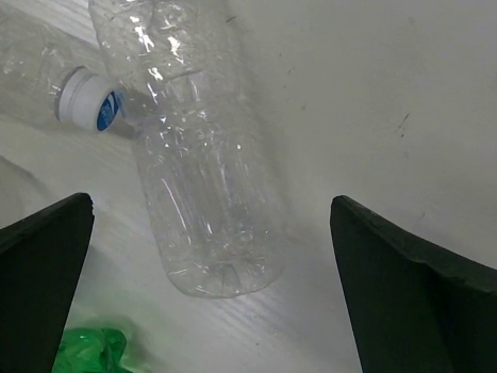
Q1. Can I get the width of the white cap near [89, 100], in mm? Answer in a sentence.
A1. The width of the white cap near [89, 100] is 30 millimetres.

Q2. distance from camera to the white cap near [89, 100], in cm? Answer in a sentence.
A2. Seen from the camera, the white cap near [89, 100] lies at a depth of 22 centimetres.

